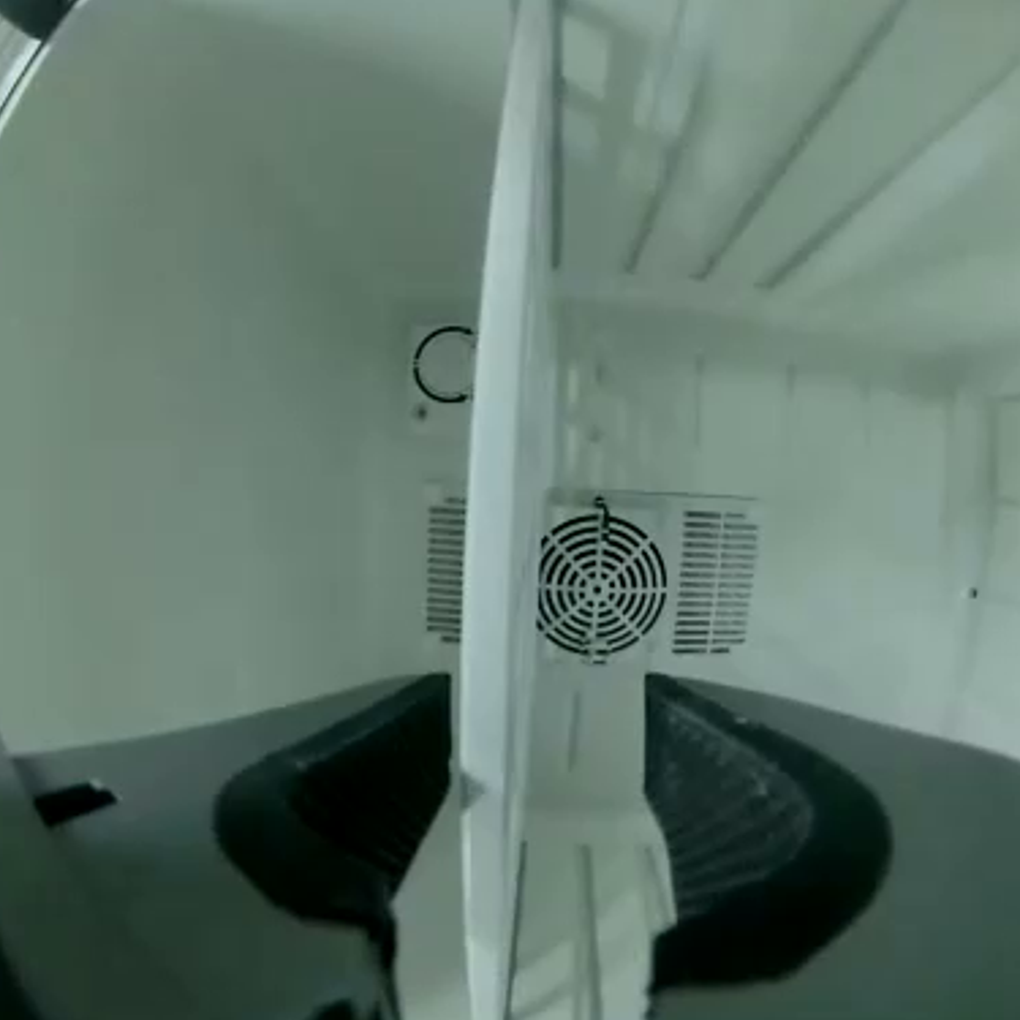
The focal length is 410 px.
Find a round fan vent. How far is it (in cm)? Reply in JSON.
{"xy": [602, 586], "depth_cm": 23.6}
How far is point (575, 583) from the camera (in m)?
0.24
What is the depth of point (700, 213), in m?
0.16
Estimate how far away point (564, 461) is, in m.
0.24
